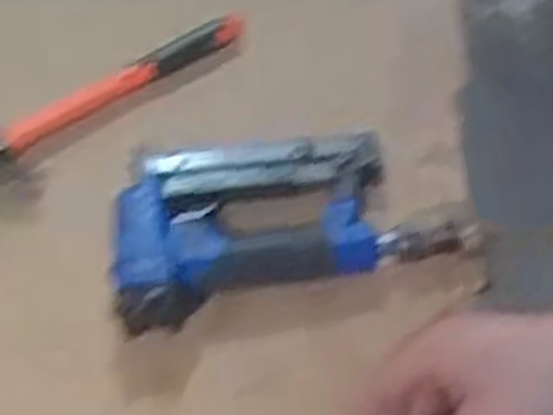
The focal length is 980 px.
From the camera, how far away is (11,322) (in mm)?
651

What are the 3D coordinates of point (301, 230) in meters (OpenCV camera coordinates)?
(0.017, 0.015, 0.673)

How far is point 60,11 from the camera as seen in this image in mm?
1169

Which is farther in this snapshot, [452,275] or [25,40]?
[25,40]

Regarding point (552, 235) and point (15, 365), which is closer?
point (15, 365)

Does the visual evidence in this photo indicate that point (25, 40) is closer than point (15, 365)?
No

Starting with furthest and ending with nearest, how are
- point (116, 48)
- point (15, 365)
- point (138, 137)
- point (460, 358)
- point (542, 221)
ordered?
point (542, 221), point (116, 48), point (138, 137), point (15, 365), point (460, 358)

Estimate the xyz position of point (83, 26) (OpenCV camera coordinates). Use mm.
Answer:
(-237, -223, 1208)

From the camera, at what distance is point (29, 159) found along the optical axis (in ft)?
2.443

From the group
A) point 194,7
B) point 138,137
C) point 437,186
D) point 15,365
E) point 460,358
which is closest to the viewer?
point 460,358

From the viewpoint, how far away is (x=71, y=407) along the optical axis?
2.006 ft

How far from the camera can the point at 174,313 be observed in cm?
64.1

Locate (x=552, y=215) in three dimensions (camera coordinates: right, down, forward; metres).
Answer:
(0.599, 0.016, 2.135)

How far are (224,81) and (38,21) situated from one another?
437 millimetres

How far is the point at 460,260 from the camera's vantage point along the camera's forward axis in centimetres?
66.8

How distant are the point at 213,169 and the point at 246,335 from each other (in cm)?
12.7

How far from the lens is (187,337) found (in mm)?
640

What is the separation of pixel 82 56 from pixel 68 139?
55.4cm

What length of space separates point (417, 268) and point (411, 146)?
0.117 m

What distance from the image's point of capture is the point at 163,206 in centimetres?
68.3

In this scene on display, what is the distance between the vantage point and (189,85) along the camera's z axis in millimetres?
813

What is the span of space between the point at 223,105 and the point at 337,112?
0.118 meters

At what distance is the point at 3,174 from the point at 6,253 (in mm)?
76
